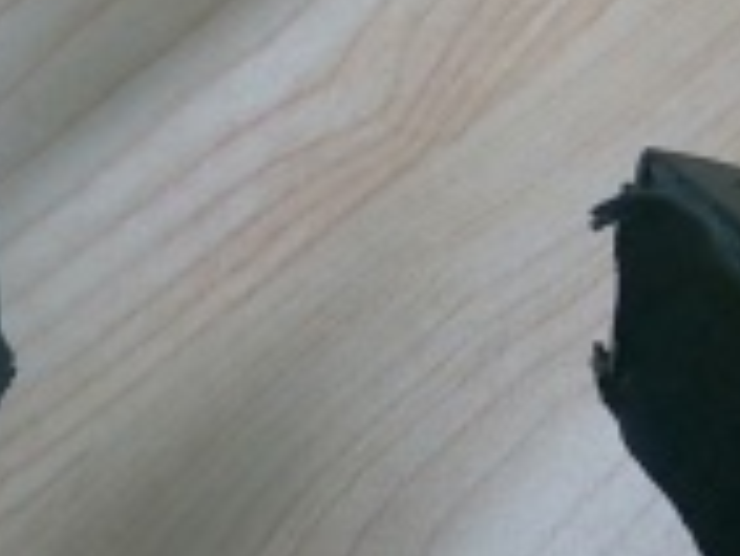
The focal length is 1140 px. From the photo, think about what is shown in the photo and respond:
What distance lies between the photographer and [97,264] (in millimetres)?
153

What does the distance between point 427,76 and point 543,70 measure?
0.018 metres

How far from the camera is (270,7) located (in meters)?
0.168

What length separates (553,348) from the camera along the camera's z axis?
16.4 cm

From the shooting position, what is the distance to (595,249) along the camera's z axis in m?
0.169

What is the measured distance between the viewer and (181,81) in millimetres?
163

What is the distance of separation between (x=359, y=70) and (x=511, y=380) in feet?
0.164

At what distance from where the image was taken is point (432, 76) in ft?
0.561

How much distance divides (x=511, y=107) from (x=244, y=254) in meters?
0.046

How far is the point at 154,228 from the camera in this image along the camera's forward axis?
0.156 meters

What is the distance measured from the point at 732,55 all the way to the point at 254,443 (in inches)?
3.77

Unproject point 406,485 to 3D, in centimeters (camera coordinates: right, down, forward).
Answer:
(0.4, 2.8, 15.4)

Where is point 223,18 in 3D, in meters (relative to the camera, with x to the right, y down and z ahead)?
(-0.022, -0.038, 0.166)

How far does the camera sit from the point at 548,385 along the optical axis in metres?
0.162

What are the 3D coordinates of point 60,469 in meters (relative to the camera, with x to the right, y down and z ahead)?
(-0.041, 0.025, 0.145)

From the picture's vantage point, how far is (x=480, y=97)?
6.76 inches

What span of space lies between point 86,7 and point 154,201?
1.24 inches
